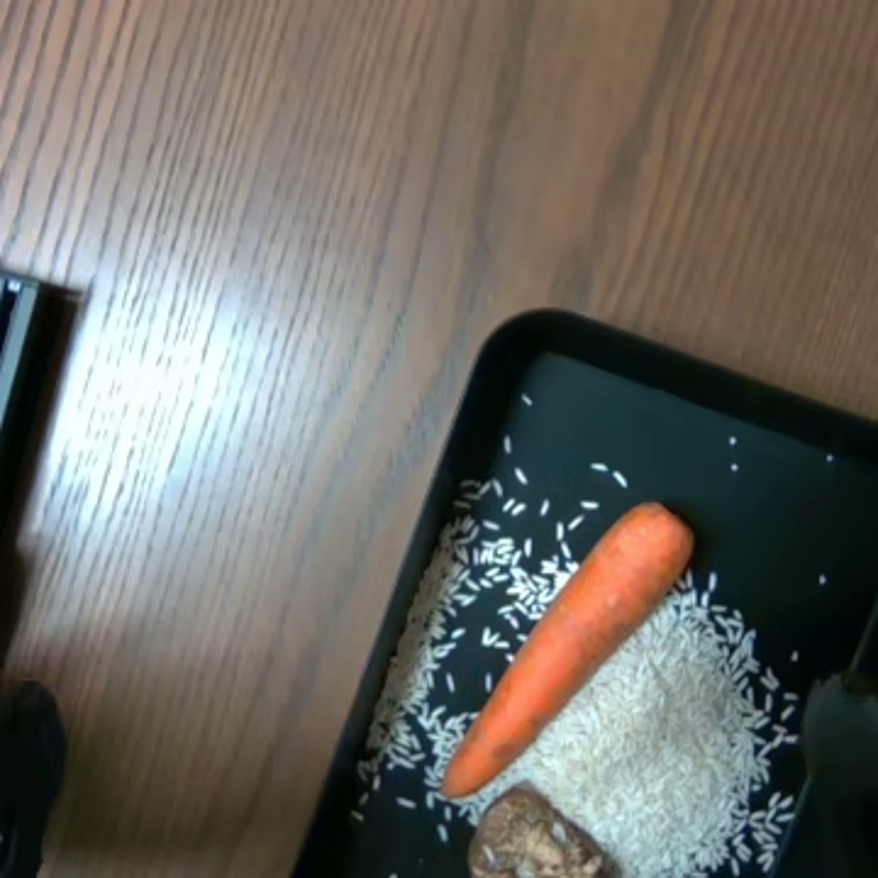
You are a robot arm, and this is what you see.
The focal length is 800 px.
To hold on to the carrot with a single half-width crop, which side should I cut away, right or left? left
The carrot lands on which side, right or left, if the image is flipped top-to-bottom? right
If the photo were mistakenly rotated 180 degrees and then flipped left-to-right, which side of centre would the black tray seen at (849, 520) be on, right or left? right
